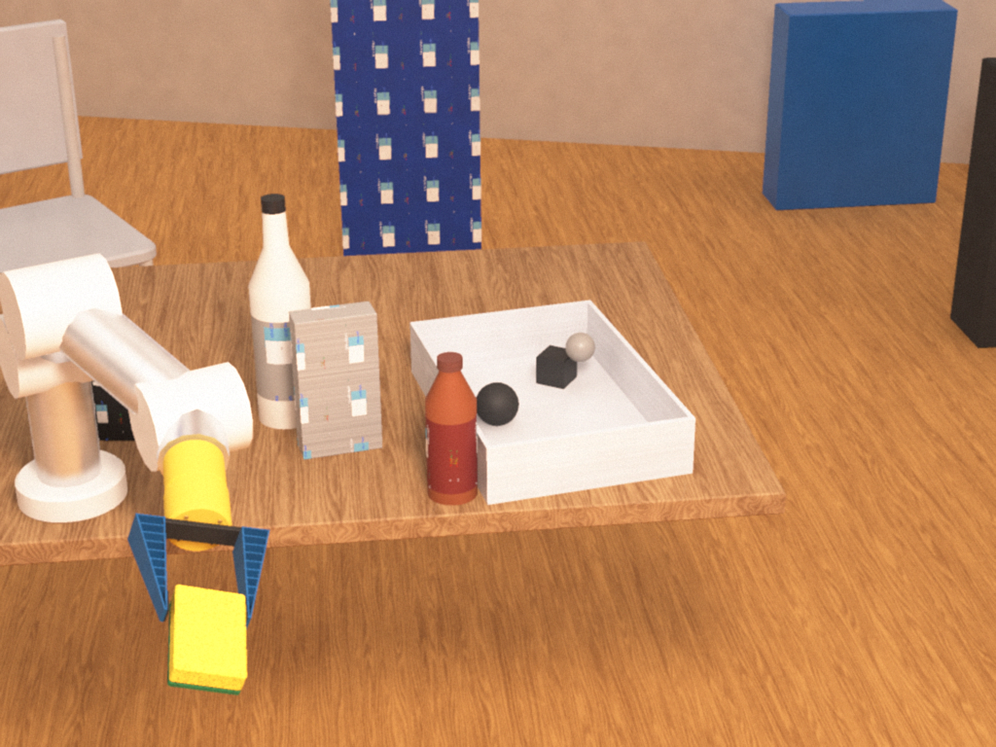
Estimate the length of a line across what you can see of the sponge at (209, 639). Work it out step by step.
Physical size ≈ 7.1 cm
Edges: (168, 638), (245, 641)
Size in pixels = sqrt((245 - 168)^2 + (641 - 638)^2) = 77 px
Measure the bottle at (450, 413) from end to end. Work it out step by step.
Physical size ≈ 18.5 cm
Edges: (449, 352), (452, 505)
Size in pixels = sqrt((452 - 449)^2 + (505 - 352)^2) = 153 px
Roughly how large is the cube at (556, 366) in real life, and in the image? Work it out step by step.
Physical size ≈ 5.6 cm
Edges: (556, 346), (556, 387)
Size in pixels = 387 - 346 = 41 px
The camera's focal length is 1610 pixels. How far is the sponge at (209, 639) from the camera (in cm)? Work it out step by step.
Depth = focal length * physical size / size in pixels = 1610 * 7.1 / 77 = 148.5 cm
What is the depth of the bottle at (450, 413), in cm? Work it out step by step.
Depth = focal length * physical size / size in pixels = 1610 * 18.5 / 153 = 194.7 cm
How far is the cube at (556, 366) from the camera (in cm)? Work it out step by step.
Depth = focal length * physical size / size in pixels = 1610 * 5.6 / 41 = 219.9 cm
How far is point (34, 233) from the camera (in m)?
3.37
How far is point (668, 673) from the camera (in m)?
2.74
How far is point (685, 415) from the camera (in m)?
1.94
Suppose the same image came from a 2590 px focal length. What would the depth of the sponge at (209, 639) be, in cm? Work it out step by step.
Depth = focal length * physical size / size in pixels = 2590 * 7.1 / 77 = 238.8 cm
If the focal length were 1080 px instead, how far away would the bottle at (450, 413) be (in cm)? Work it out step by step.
Depth = focal length * physical size / size in pixels = 1080 * 18.5 / 153 = 130.6 cm
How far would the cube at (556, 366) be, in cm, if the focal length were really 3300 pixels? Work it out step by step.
Depth = focal length * physical size / size in pixels = 3300 * 5.6 / 41 = 450.7 cm
